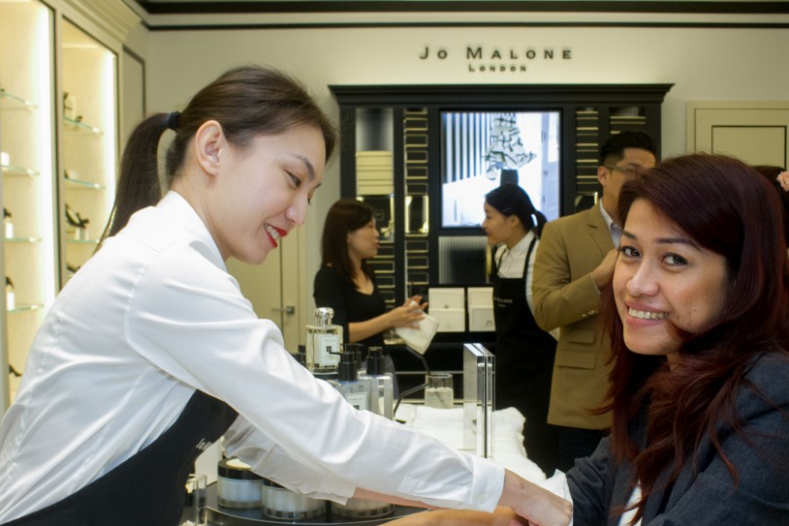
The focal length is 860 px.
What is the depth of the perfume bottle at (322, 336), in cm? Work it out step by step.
Opposite edges: (324, 306), (324, 373)
True size ≈ 16.9 cm
Apparent size = 373 - 306 = 67 px
Depth = focal length × true size / apparent size = 860 × 16.9 / 67 = 216.9 cm
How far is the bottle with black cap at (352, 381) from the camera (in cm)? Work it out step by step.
Opposite edges: (345, 350), (362, 410)
True size ≈ 14.6 cm
Apparent size = √((362 - 345)² + (410 - 350)²) = 62 px
Depth = focal length × true size / apparent size = 860 × 14.6 / 62 = 202.5 cm
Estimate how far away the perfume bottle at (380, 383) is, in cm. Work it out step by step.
Opposite edges: (376, 346), (379, 415)
True size ≈ 17.9 cm
Apparent size = √((379 - 376)² + (415 - 346)²) = 69 px
Depth = focal length × true size / apparent size = 860 × 17.9 / 69 = 223.1 cm
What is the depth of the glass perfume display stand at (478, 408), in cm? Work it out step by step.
Opposite edges: (478, 343), (478, 456)
True size ≈ 27.4 cm
Apparent size = 456 - 343 = 113 px
Depth = focal length × true size / apparent size = 860 × 27.4 / 113 = 208.5 cm
